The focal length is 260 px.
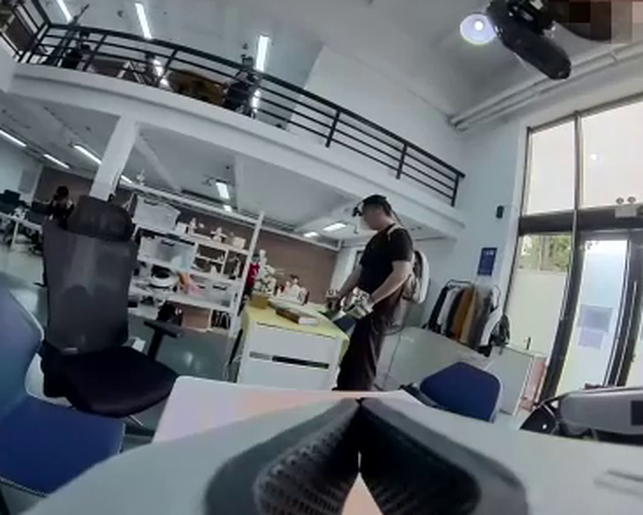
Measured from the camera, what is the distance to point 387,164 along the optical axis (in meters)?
4.172

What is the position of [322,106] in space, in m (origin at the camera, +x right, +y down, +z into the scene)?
(-0.034, -2.420, 3.975)

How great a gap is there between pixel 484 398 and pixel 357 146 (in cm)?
398.7

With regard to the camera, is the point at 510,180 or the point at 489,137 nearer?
the point at 510,180

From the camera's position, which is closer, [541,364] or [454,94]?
[541,364]

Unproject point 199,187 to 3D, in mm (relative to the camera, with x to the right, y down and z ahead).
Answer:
(-3037, -1739, 6347)

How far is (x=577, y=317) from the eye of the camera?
7.567ft

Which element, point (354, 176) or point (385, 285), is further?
point (354, 176)

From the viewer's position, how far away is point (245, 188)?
548.1 centimetres

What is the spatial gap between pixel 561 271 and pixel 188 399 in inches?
160.07

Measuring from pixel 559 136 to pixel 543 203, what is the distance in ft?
4.002

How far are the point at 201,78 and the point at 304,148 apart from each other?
1.961 m

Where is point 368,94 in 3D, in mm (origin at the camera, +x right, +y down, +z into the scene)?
(735, -2842, 4165)

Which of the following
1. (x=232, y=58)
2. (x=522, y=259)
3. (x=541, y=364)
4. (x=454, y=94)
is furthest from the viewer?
(x=232, y=58)

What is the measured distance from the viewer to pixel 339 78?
4.060m

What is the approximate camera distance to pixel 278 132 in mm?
3351

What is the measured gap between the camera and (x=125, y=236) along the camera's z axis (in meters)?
1.242

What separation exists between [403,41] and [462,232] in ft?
12.323

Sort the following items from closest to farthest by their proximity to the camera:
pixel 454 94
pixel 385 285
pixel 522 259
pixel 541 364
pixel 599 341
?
pixel 385 285, pixel 599 341, pixel 541 364, pixel 522 259, pixel 454 94

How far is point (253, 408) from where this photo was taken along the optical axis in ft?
1.794

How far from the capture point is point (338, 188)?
12.344 ft

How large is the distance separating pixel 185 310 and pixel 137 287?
72.6 centimetres

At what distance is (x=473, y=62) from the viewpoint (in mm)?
3897
